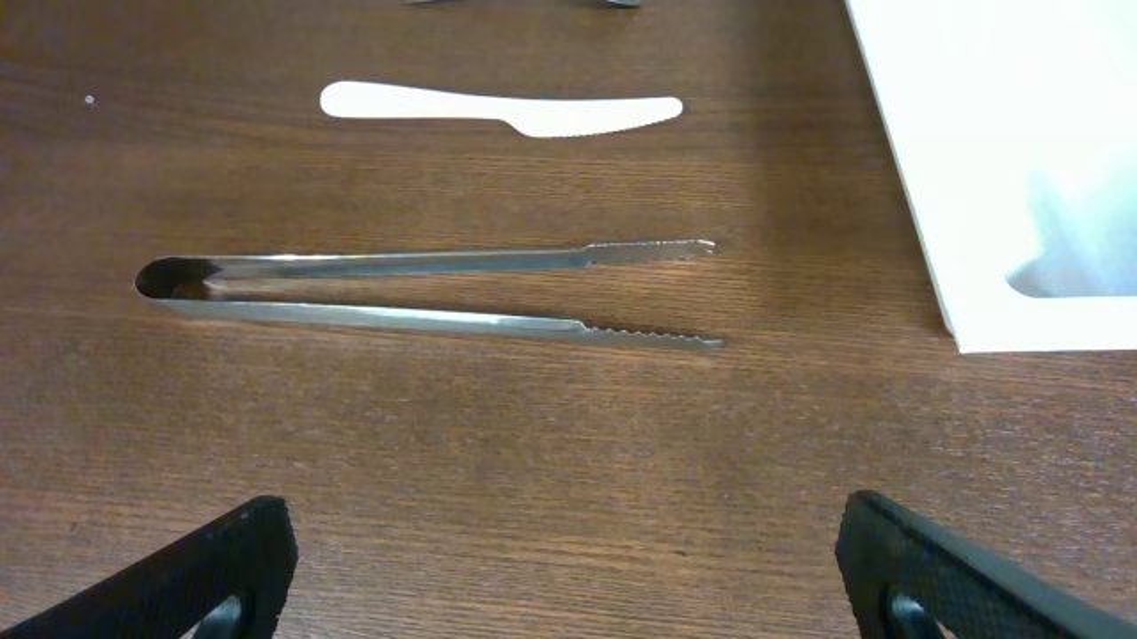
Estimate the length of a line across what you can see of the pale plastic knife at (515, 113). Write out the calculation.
Real size ≈ 17.1 cm
Edges: (320, 103), (664, 121)
Size in the image = √((664 − 320)² + (121 − 103)²) = 344 px
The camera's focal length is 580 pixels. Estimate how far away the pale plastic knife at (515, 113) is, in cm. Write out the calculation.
Depth = focal length × real size ÷ size in the image = 580 × 17.1 ÷ 344 = 28.8 cm
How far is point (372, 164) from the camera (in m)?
0.27
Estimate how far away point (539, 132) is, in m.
0.26
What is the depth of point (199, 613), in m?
0.07
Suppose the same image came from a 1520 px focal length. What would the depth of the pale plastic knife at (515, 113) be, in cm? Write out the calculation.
Depth = focal length × real size ÷ size in the image = 1520 × 17.1 ÷ 344 = 75.6 cm
